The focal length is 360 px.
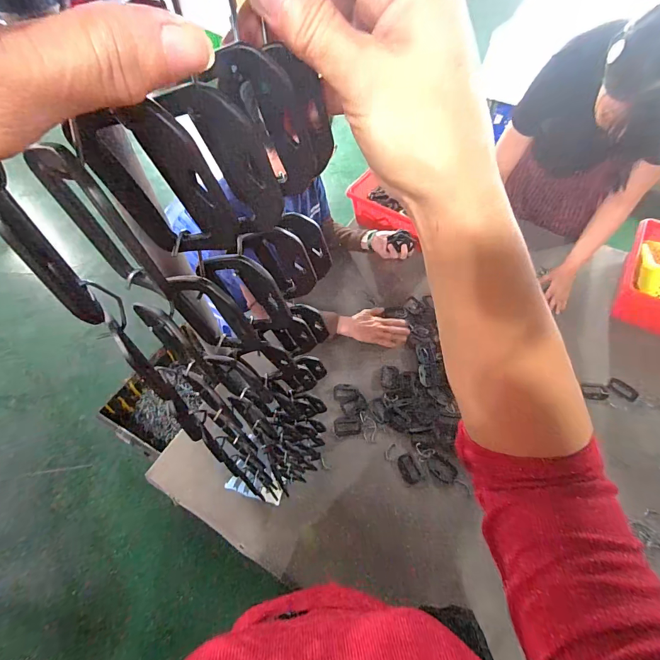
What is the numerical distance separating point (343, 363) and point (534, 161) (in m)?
0.78

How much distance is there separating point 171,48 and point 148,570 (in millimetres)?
1312

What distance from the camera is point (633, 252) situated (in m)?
0.99

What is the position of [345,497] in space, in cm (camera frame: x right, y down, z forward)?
(3.1, 33.7, 73.1)

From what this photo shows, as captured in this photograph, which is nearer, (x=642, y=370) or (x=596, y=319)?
(x=642, y=370)

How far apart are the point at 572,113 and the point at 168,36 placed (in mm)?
1086

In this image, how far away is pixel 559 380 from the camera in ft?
0.69

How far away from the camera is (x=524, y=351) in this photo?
0.19 m

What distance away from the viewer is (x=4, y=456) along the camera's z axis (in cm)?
143.8

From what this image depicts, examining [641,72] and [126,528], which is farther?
[126,528]

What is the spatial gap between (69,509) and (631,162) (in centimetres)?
207.5

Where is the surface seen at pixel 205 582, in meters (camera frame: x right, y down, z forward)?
(-0.377, 0.765, 1.100)

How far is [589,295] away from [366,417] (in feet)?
2.38

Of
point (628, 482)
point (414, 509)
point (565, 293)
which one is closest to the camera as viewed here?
point (414, 509)

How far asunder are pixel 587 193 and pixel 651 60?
0.43 metres

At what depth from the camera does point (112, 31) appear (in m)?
0.08

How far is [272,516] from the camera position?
721 millimetres

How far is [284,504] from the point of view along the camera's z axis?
729 millimetres

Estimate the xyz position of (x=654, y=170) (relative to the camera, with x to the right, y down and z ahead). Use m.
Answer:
(0.672, -0.329, 0.751)

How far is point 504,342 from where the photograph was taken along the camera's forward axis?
188 mm

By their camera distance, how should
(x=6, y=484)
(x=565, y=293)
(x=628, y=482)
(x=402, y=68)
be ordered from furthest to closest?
(x=6, y=484) → (x=565, y=293) → (x=628, y=482) → (x=402, y=68)

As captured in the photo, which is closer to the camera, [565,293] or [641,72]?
[641,72]

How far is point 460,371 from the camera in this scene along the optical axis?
23.1 centimetres
